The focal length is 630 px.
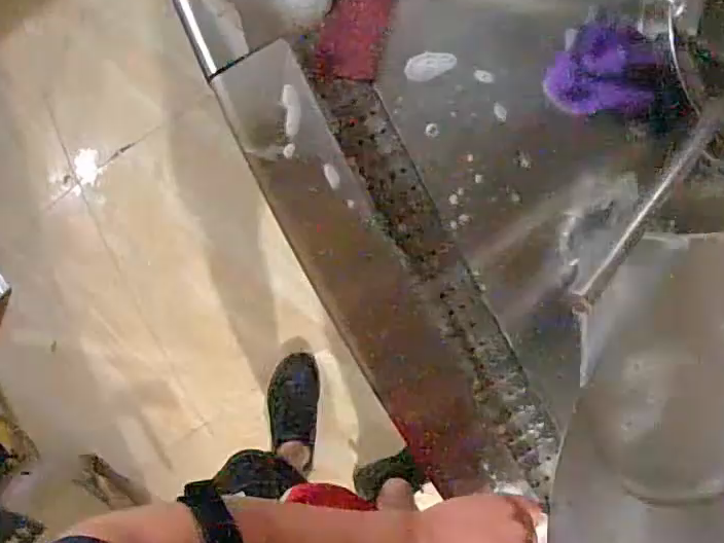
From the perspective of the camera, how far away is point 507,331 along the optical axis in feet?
1.996

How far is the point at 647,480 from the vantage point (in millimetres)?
483

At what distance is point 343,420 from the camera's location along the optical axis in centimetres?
130.4

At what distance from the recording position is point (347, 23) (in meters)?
0.588

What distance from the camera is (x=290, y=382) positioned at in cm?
129.8

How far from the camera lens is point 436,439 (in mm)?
581

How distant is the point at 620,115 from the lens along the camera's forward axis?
578 millimetres

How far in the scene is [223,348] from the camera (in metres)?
1.301

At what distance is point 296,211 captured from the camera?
0.556 m
